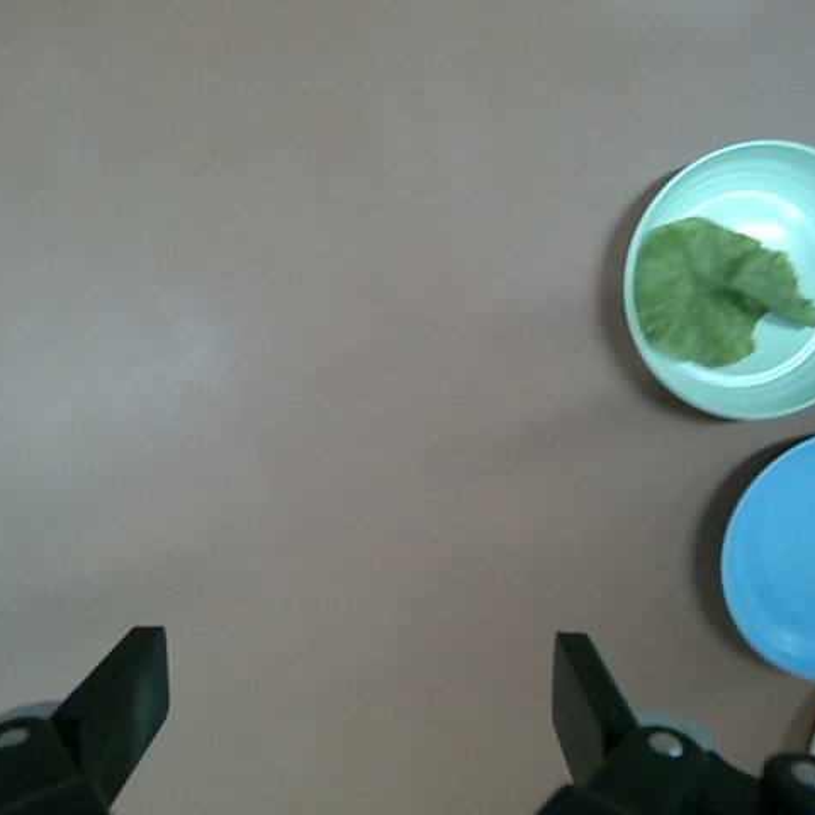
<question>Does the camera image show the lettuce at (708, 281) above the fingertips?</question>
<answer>Yes.</answer>
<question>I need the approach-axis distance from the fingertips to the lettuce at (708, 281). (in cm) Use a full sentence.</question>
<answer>Along the gripper's pointing direction, the lettuce at (708, 281) lies ahead of the fingertips by 33.5 cm.</answer>
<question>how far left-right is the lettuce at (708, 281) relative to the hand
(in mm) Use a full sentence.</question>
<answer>Lining my fingers up with the lettuce at (708, 281) takes a sideways move of 237 mm to the right.</answer>
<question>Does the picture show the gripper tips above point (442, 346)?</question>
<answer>No.</answer>
